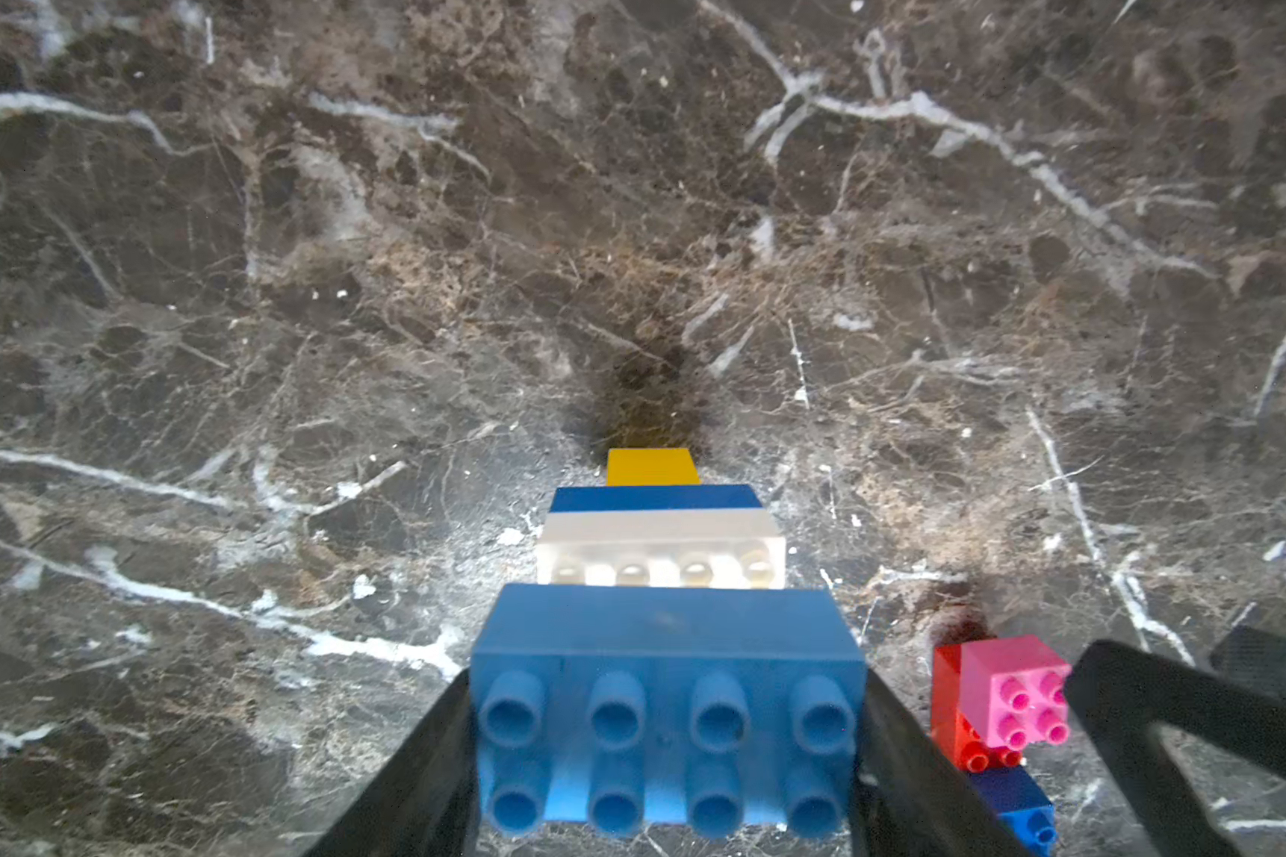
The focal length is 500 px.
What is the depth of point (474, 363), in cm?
18.9
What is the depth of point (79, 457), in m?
0.18
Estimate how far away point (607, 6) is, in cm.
16.6
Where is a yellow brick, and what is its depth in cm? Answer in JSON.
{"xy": [635, 465], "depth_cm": 18.2}
